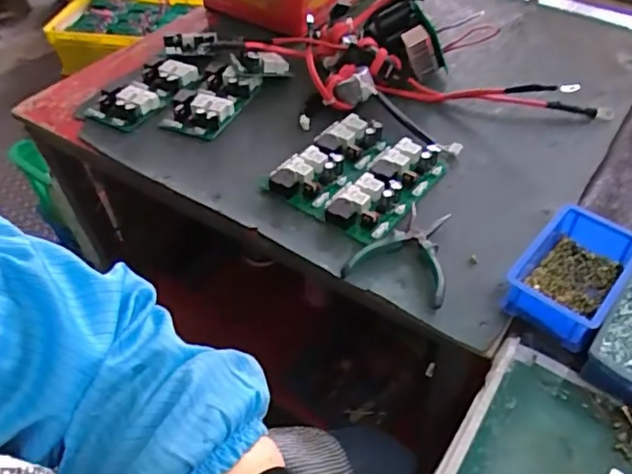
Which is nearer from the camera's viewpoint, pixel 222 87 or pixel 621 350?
pixel 621 350

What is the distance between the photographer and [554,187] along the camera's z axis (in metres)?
0.725

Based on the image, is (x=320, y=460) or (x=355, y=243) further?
(x=355, y=243)

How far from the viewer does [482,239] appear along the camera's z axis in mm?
655

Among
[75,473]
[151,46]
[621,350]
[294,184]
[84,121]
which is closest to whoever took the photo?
[75,473]

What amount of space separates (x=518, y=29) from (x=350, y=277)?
0.716 metres

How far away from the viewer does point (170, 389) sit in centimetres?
27.1

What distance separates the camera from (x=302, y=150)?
75.0cm

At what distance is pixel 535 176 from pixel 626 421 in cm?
35.9

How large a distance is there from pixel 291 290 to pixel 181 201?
0.543 m

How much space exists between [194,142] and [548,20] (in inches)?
28.50

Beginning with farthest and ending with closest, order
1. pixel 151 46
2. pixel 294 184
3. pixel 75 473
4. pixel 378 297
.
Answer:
1. pixel 151 46
2. pixel 294 184
3. pixel 378 297
4. pixel 75 473

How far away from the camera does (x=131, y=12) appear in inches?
83.92

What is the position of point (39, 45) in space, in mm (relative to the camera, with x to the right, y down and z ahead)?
(-1092, -758, 2265)

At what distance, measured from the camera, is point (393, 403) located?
99.4cm

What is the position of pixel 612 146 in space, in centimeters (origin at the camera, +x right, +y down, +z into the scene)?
(43.5, -13.3, 77.8)

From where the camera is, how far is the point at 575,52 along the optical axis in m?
0.939

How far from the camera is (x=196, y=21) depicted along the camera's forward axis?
41.72 inches

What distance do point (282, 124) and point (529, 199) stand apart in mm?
374

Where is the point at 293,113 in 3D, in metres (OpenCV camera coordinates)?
(-0.033, -0.188, 0.841)

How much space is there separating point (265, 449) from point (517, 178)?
584mm

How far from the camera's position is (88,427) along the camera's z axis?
26.3 centimetres

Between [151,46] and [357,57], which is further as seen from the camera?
[151,46]
